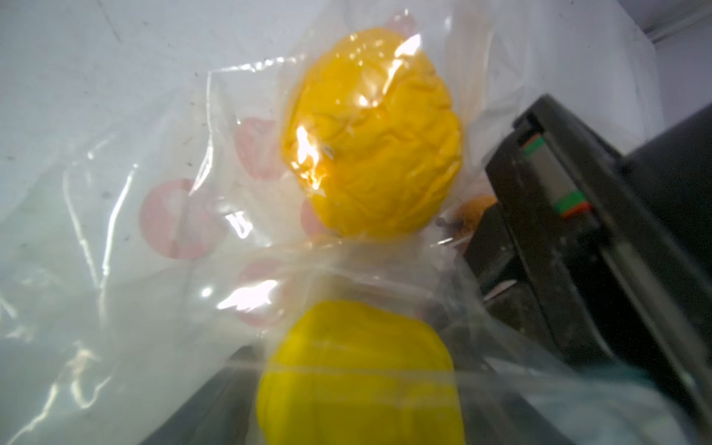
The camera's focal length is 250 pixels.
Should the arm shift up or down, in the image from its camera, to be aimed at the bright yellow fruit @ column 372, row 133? up
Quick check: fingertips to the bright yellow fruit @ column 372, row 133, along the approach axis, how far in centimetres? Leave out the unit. 2.7
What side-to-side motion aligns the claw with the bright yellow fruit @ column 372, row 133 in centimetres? right: 0.6
